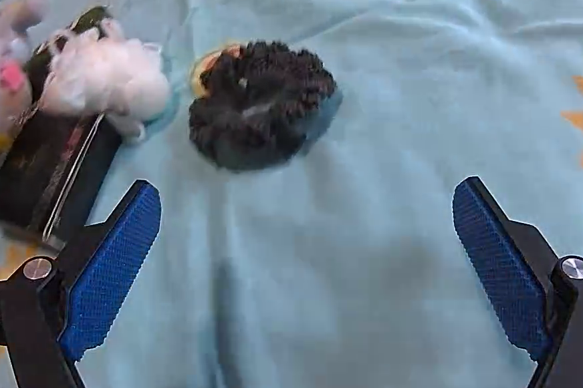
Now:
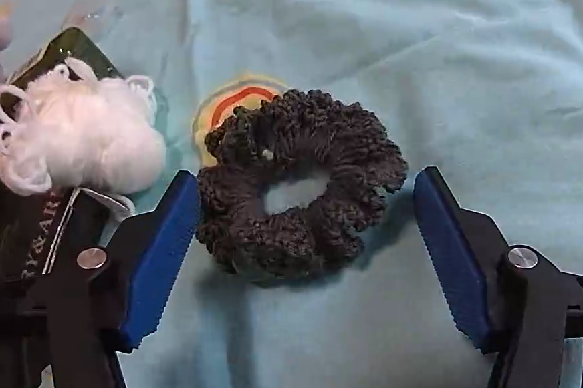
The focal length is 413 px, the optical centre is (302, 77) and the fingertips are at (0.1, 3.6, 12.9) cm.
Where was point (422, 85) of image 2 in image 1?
[355, 40]
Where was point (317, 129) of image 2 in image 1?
[277, 65]
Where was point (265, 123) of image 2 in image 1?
[241, 61]
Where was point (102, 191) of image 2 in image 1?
[121, 115]
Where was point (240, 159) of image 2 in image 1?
[224, 84]
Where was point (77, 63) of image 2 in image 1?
[107, 26]
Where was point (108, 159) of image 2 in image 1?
[128, 89]
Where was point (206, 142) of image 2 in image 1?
[201, 78]
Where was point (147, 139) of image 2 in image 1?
[157, 80]
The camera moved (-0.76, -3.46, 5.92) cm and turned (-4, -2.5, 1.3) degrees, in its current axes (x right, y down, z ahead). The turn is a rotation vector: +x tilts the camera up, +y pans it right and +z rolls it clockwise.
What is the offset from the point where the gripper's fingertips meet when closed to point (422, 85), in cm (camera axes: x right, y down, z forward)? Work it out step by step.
In image 1: (355, 40)
Lens distortion: small
With the camera's turn undone = (355, 40) rotated by (4, 2.5, -1.3) degrees = (373, 9)
Disparity in y = 9 − 85 = -76 px
Pixels from centre = 9 − 77 = -68 px
Depth = (focal length × move down − pixels from centre × move ahead) ÷ disparity = (413 × (-3.46) − (-68) × 5.92) ÷ (-76) = (-1428.98 − (-402.56)) ÷ (-76) = -1026.42 ÷ (-76) = 13.5 cm
Right of the camera ≈ 4.1 cm
Down from the camera ≈ 0.3 cm
From the fingertips = (right, down, depth) − fingertips = (4.1, 0.3, 13.5) − (0.1, 3.6, 12.9) = (4.0, -3.3, 0.6) cm
Between the fingers? no
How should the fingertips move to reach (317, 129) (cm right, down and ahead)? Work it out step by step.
In image 1: (277, 65)
Lens distortion: small
With the camera's turn undone = (277, 65) rotated by (4, 2.5, -1.3) degrees = (294, 36)
Disparity in y = 36 − 129 = -93 px
Pixels from centre = 36 − 77 = -41 px
Depth = (focal length × move down − pixels from centre × move ahead) ÷ disparity = (413 × (-3.46) − (-41) × 5.92) ÷ (-93) = (-1428.98 − (-242.72)) ÷ (-93) = -1186.26 ÷ (-93) = 12.8 cm
Right of the camera = (x − centre x) × depth ÷ focal length = (317 − 302) × 12.8 ÷ 413 = 0.5 cm
Down from the camera = (y − centre y) × depth ÷ focal length = (129 − 77) × 12.8 ÷ 413 = 1.6 cm
From the fingertips = (right, down, depth) − fingertips = (0.5, 1.6, 12.8) − (0.1, 3.6, 12.9) = (0.4, -2.0, -0.1) cm
Between the fingers? no
